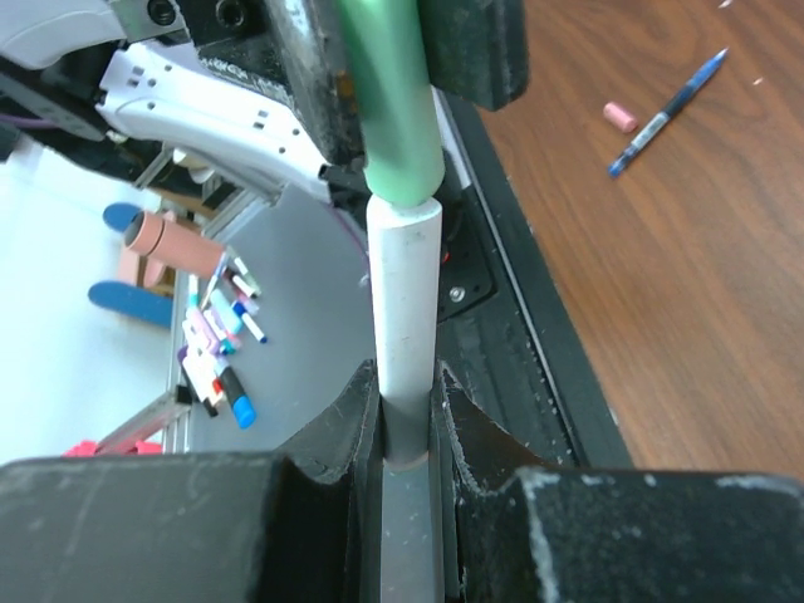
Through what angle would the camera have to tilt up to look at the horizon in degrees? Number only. 44
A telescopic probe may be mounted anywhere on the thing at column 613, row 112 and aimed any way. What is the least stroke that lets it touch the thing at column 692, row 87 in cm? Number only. 1.4
